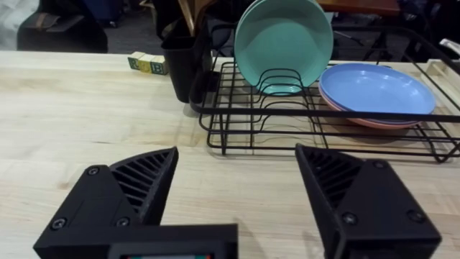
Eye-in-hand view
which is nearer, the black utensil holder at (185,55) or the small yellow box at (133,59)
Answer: the black utensil holder
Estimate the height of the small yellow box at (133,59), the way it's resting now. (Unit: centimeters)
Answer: 2.9 cm
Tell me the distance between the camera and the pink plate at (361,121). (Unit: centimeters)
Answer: 39.1 cm
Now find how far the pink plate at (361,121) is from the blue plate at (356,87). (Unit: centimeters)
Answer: 10.8 cm
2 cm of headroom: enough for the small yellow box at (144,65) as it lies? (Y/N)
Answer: N
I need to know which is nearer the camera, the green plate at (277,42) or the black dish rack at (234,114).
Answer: the black dish rack
